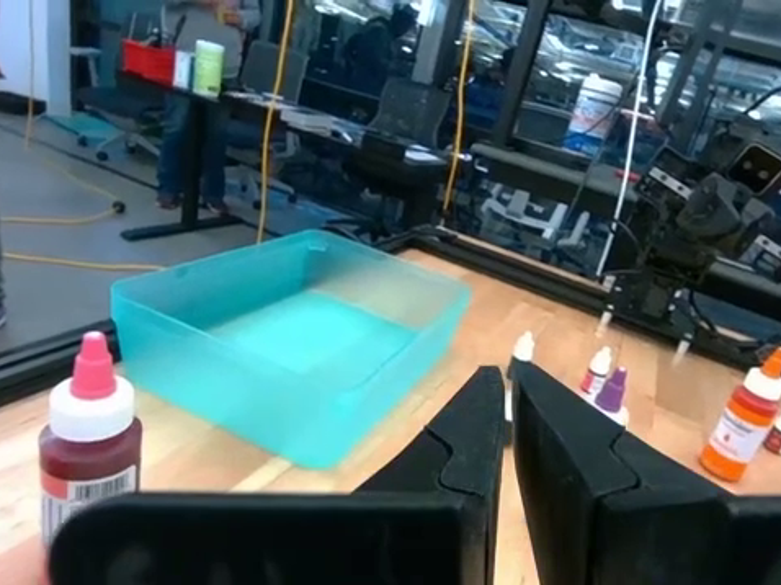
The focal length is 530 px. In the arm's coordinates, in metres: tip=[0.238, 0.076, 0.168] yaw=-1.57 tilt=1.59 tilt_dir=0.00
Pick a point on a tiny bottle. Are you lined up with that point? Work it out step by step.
Tiny bottle: pixel (744, 424)
Spot straight below the gripper: below the picture
Offset right in the picture ≈ 0.260 m
Offset up in the picture ≈ 0.271 m
Picture right, in the arm's axes = (cos(yaw), sin(yaw)) = (cos(-1.57), sin(-1.57)) = (0.001, -1.000)
Picture up, in the arm's axes = (-sin(yaw), cos(yaw)) = (1.000, 0.001)
Move = offset right × picture right + offset up × picture up = 0.260 × (0.001, -1.000) + 0.271 × (1.000, 0.001) = (0.271, -0.260) m
New position = tip + move = (0.238, 0.076) + (0.271, -0.260) = (0.509, -0.184) m
Length of the move = √(0.271² + (-0.260)²) = 0.376 m
Lined up (within 0.02 m)? 0.376 ≥ 0.02, so no
